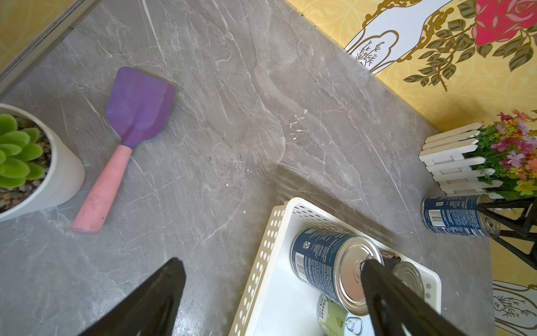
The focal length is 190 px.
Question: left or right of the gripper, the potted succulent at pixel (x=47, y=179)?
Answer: Left

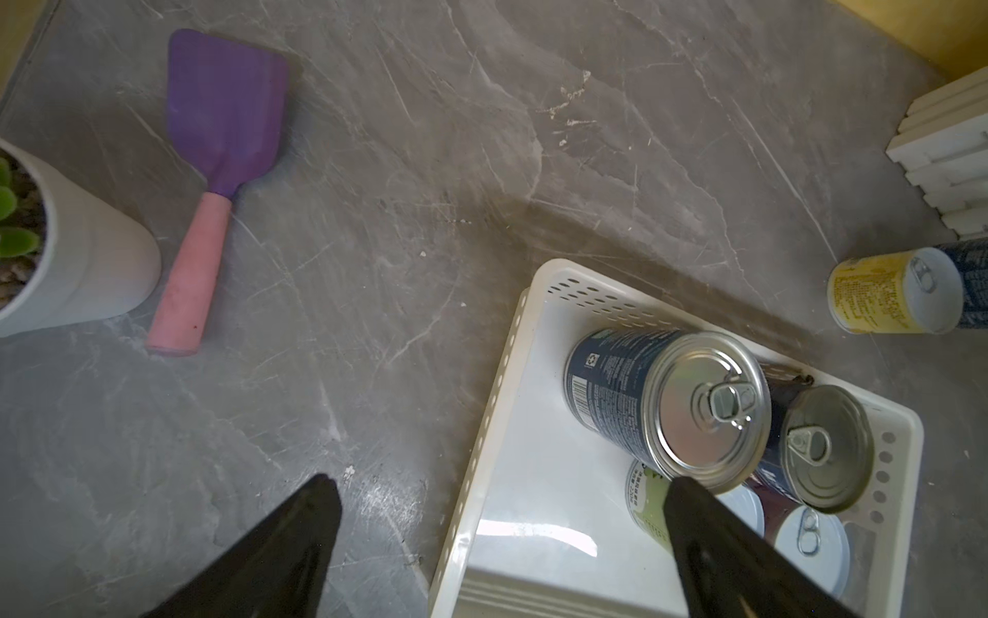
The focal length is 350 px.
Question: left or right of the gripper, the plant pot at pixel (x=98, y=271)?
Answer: Left

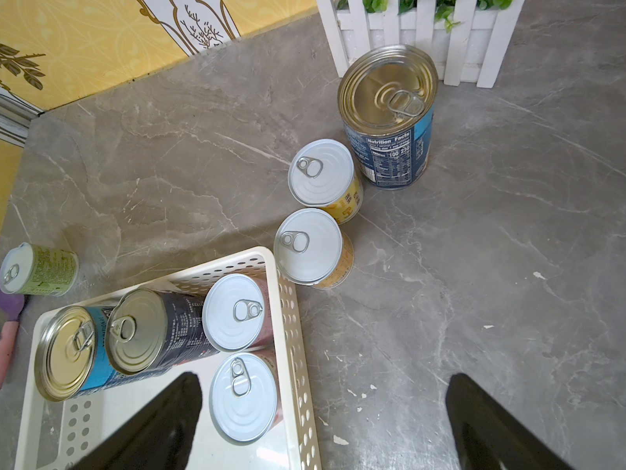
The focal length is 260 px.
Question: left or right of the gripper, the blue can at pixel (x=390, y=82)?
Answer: Right

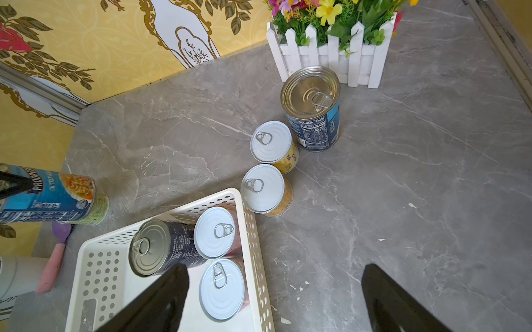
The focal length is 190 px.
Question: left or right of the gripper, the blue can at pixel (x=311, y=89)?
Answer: Right

